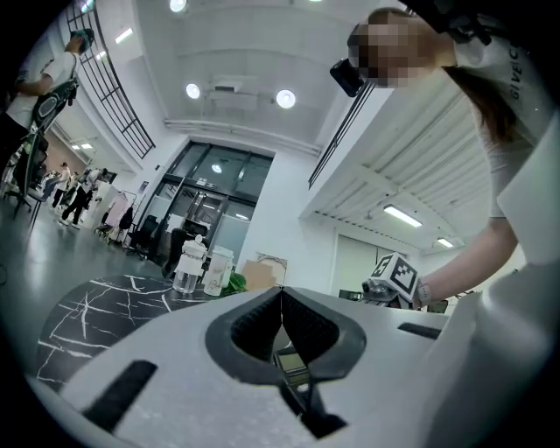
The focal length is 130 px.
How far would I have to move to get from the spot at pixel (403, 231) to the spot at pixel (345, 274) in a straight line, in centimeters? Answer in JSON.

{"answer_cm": 239}

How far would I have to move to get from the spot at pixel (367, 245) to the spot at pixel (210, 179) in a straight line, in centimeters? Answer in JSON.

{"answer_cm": 540}

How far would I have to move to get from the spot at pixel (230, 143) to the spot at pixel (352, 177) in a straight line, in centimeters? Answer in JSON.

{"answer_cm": 397}

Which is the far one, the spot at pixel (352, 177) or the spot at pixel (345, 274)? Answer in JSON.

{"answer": "spot at pixel (345, 274)"}

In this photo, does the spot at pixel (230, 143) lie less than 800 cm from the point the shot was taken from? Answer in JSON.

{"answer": true}

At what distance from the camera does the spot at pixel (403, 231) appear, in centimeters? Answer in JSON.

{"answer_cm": 328}

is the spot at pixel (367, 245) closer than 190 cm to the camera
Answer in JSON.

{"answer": false}

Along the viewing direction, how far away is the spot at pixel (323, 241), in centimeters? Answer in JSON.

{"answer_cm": 345}

